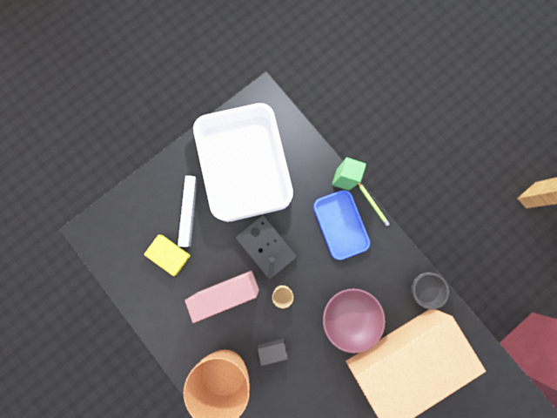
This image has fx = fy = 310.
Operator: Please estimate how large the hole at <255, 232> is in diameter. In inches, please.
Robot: about 0.9in
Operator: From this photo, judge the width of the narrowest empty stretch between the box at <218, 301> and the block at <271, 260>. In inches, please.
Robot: about 0.8in
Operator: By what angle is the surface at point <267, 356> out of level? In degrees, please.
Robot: about 0 deg
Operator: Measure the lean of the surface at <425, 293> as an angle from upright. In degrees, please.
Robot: about 90 deg
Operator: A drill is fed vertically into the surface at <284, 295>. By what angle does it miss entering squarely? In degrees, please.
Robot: about 0 deg
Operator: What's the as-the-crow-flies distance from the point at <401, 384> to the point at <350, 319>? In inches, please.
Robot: about 6.3in
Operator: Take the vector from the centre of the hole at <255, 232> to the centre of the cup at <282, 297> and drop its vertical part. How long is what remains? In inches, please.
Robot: about 6.3in
